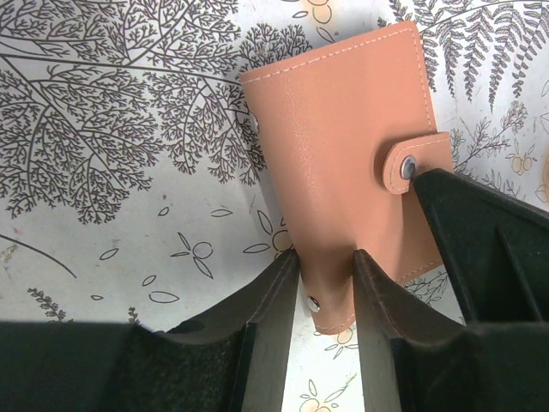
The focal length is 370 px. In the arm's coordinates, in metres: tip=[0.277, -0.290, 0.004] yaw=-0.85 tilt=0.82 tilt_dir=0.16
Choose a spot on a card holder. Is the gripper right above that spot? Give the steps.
Card holder: at (340, 102)
Going straight down, the gripper lands at: (324, 256)
Error right in the image ≈ 0.001 m
Error up in the image ≈ 0.059 m
Image right, in the arm's axes = (cos(yaw), sin(yaw)) = (cos(-0.85), sin(-0.85)) = (0.660, -0.751)
Image up, in the arm's axes = (-sin(yaw), cos(yaw)) = (0.751, 0.660)
Move = error right · image right + error up · image up = 0.001 · (0.660, -0.751) + 0.059 · (0.751, 0.660) = (0.045, 0.038) m
Target = tip + move = (0.277, -0.290) + (0.045, 0.038) = (0.322, -0.252) m
Distance to move = √(0.045² + 0.038²) = 0.059 m
Lined up (within 0.02 m)? 0.059 ≥ 0.02, so no
